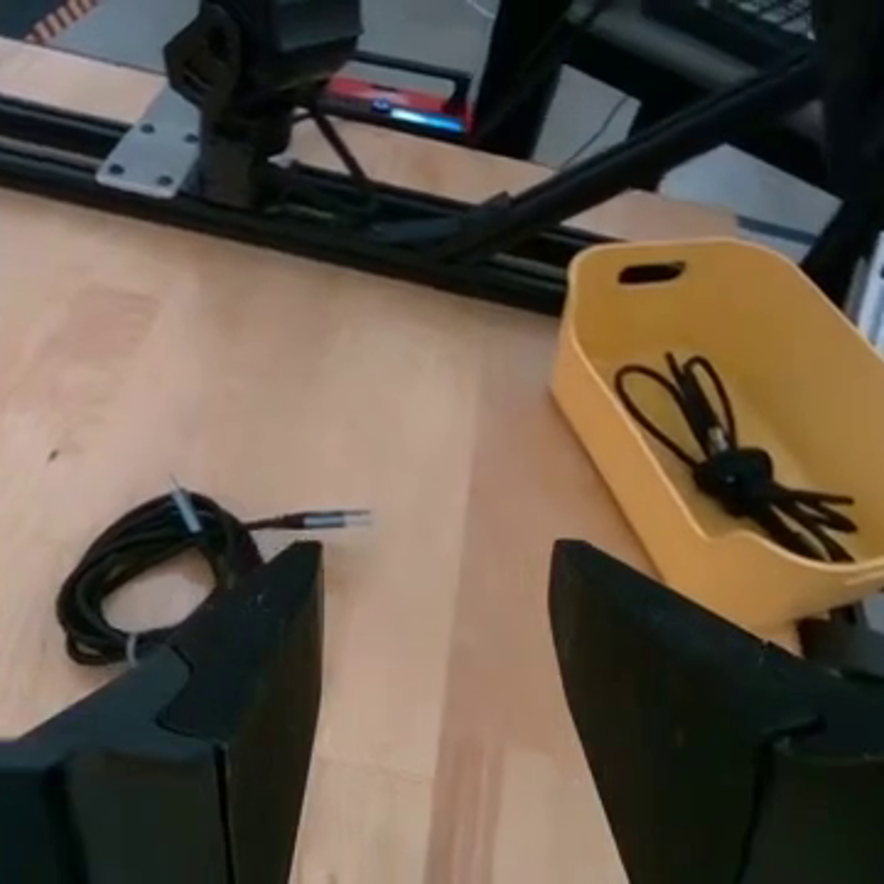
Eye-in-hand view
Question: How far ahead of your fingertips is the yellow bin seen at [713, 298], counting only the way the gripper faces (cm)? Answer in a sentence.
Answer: Counting only the direction the gripper points, the yellow bin is ahead of the jaw tips by 36.1 centimetres.

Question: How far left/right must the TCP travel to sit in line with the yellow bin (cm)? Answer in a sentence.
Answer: The side-to-side move that centers the gripper on the yellow bin is 18.9 centimetres to the right.

